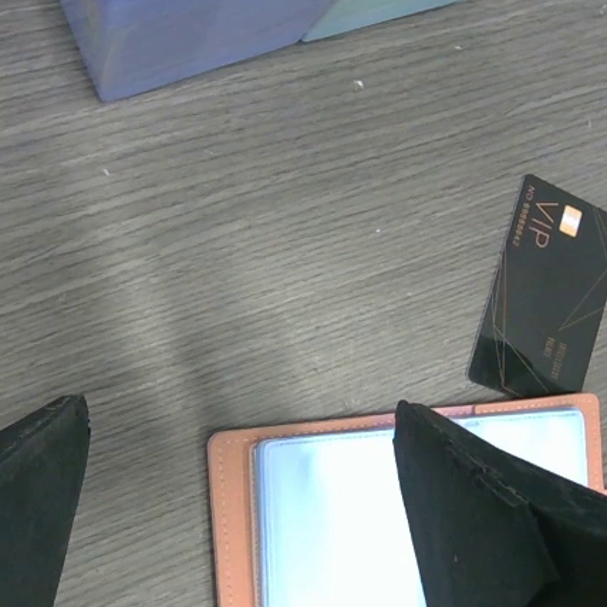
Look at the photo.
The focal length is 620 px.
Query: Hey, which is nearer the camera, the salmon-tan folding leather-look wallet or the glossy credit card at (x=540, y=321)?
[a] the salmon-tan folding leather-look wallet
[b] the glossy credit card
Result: [a] the salmon-tan folding leather-look wallet
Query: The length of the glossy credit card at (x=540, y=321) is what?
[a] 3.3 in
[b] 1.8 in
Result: [a] 3.3 in
